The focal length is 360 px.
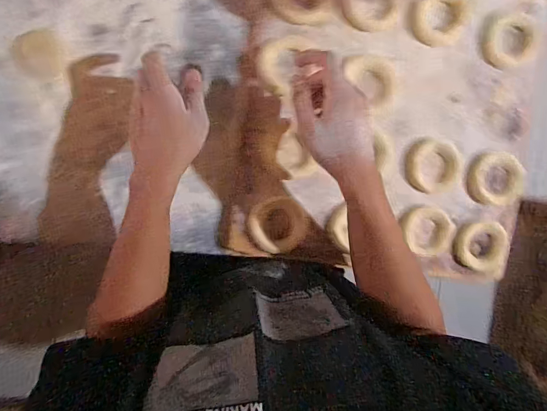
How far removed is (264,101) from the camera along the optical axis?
48.7 centimetres

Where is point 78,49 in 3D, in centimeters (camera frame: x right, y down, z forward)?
(-25.0, -20.0, 45.9)

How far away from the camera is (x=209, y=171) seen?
1.641 ft

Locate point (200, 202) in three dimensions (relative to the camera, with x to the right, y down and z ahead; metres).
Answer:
(-0.103, -0.004, 0.505)

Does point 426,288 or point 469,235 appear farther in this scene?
point 469,235

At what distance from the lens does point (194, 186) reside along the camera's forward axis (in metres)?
0.501

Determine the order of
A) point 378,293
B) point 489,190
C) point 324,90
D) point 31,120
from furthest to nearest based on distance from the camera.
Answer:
point 489,190
point 31,120
point 378,293
point 324,90

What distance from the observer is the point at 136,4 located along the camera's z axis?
1.536 ft

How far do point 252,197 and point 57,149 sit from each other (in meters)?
0.267

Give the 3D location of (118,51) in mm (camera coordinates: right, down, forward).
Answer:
(-203, -202, 471)

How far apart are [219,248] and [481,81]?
0.452 metres

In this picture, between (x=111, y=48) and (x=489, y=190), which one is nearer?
(x=111, y=48)

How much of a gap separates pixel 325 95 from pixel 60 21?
356 mm

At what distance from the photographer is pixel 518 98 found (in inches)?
20.45

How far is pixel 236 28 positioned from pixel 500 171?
0.440 meters

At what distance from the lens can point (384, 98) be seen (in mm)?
502

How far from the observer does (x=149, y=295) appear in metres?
0.382

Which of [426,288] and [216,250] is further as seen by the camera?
[216,250]

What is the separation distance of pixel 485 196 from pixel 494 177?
0.041 metres

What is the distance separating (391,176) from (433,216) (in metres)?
0.090

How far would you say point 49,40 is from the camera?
0.450 m

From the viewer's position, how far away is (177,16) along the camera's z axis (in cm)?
47.9

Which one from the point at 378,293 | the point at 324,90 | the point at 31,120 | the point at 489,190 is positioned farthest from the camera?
the point at 489,190
